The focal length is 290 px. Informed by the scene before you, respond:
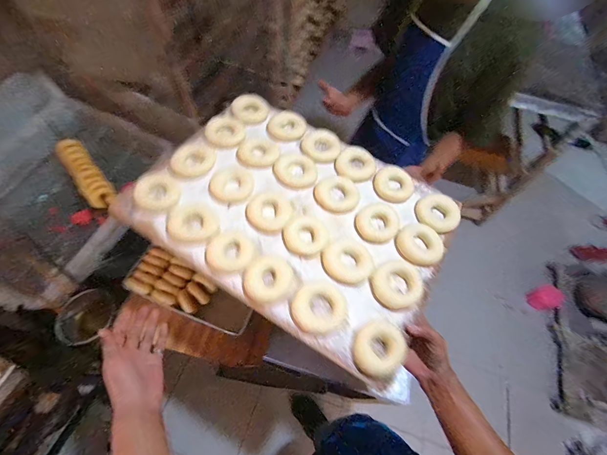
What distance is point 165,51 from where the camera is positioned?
3.591ft

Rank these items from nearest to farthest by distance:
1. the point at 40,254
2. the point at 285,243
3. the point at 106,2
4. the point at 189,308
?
the point at 285,243, the point at 189,308, the point at 40,254, the point at 106,2

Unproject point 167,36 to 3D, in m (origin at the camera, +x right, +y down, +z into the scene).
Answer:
(-0.504, -0.708, 1.061)

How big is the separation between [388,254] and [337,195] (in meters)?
0.156

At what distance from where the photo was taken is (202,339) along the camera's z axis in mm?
811

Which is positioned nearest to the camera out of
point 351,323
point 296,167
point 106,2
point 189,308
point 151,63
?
point 351,323

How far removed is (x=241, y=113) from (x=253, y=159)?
149mm

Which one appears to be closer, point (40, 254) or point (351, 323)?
point (351, 323)

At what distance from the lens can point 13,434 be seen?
0.740 metres

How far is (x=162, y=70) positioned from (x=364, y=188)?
40.69 inches

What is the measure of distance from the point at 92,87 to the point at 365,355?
1.383 metres

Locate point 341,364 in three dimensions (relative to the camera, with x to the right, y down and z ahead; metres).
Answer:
(0.060, 0.215, 0.448)

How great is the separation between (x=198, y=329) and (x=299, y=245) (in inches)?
18.89

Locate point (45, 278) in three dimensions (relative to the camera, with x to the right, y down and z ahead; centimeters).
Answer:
(-79.3, 15.5, 88.0)

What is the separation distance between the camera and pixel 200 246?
0.503 metres

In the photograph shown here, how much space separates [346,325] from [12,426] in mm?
928

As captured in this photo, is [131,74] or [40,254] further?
[131,74]

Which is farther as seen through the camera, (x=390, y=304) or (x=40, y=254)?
(x=40, y=254)

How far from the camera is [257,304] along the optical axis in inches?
18.65

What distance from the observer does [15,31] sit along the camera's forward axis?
0.946 metres

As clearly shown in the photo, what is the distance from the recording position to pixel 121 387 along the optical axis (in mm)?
424

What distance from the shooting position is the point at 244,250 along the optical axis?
51.2cm

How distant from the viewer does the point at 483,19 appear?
53.8 centimetres
